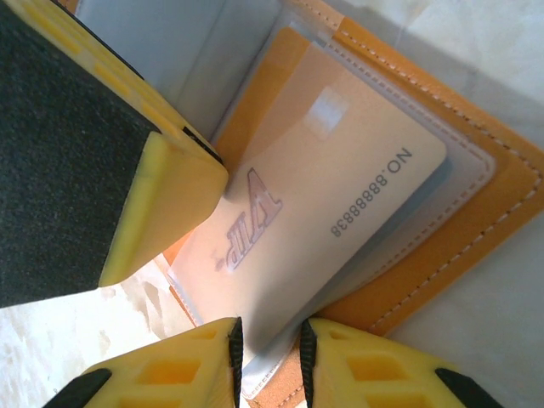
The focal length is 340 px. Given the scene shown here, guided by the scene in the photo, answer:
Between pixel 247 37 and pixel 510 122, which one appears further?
pixel 247 37

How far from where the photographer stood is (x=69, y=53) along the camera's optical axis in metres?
0.05

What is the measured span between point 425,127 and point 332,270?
38 millimetres

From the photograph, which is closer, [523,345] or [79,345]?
[523,345]

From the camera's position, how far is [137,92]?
7.4cm

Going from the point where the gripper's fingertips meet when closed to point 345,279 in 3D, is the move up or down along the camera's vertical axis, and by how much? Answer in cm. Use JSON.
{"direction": "up", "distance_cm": 1.8}

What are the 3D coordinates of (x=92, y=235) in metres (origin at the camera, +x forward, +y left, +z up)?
(0.061, 0.033, -0.005)

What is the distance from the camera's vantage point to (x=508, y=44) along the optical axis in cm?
6.6

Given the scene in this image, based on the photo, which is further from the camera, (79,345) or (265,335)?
(79,345)

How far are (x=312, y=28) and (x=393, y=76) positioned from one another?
2.6 centimetres

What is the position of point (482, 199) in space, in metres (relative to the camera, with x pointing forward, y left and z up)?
(0.070, -0.044, 0.002)

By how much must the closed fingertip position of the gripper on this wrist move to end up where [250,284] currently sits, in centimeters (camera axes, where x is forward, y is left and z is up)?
(0.3, 0.7, 1.3)

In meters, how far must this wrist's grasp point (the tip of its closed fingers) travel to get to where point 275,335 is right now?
0.001

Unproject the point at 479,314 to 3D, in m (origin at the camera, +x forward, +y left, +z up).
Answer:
(0.073, -0.046, -0.024)

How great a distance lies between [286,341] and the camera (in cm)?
9.3

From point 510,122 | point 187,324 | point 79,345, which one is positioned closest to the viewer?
point 510,122

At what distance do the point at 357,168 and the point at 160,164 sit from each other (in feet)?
0.14

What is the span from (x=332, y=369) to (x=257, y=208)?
0.04m

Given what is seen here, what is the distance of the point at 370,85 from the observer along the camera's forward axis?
2.98 inches

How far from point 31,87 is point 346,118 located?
0.06 m

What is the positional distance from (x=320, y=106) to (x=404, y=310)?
0.05 meters

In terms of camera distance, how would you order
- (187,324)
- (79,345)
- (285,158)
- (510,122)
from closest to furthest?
(510,122) → (285,158) → (187,324) → (79,345)

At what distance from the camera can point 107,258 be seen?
65 mm

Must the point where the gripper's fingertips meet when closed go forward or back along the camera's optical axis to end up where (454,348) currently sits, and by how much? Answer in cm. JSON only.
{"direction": "back", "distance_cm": 1.7}

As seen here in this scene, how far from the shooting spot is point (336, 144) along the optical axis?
0.260 feet

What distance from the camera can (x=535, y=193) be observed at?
0.215ft

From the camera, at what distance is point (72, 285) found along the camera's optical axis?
6.5cm
